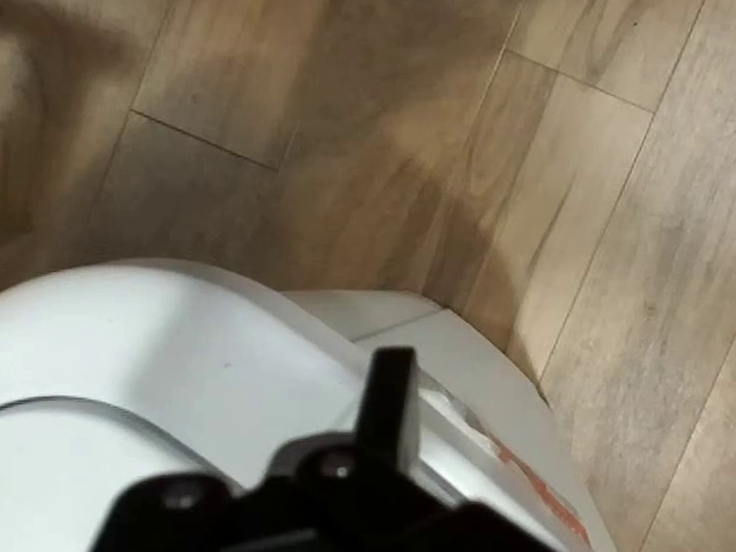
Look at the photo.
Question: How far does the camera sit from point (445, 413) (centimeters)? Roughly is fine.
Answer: It's about 28 cm away.

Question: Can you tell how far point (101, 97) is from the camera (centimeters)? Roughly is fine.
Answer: I'd estimate 88 cm.

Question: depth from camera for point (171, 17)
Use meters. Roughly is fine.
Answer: I'd estimate 0.87 m.

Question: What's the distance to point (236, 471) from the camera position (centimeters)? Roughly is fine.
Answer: Its depth is about 25 cm.

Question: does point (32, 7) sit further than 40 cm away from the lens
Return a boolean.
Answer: true

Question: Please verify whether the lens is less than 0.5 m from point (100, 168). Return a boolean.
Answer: false

